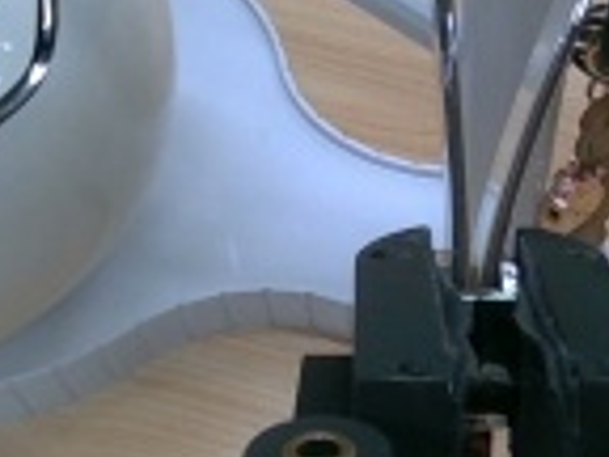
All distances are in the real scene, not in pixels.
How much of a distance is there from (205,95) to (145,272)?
5.9cm

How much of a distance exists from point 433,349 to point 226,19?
0.211 metres

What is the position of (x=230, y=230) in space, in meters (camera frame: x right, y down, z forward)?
(-0.018, 0.001, 0.231)

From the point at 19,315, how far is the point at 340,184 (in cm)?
8.6

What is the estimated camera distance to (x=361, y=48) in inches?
11.10

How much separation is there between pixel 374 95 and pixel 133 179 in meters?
0.101

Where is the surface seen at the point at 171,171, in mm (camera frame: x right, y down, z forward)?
(-34, -15, 244)

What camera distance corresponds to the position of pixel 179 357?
0.226 metres

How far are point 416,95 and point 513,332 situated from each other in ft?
0.597

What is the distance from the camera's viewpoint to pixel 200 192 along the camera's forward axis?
0.239 meters

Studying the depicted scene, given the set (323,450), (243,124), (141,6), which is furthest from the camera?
(243,124)

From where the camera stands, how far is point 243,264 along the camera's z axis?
0.736ft

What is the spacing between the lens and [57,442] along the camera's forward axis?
0.713ft

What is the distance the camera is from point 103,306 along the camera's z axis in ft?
0.724

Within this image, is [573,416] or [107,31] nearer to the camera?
[573,416]

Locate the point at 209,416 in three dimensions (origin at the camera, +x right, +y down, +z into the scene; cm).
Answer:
(-2.2, 4.4, 21.6)

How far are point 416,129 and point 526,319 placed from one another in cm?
17.5

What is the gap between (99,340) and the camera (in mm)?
216

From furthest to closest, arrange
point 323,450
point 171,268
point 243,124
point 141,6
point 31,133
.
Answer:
1. point 243,124
2. point 171,268
3. point 141,6
4. point 31,133
5. point 323,450

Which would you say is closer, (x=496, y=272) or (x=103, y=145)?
(x=496, y=272)

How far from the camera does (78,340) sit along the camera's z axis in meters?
0.216

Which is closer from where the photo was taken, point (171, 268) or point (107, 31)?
point (107, 31)

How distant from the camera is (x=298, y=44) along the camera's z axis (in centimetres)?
28.6
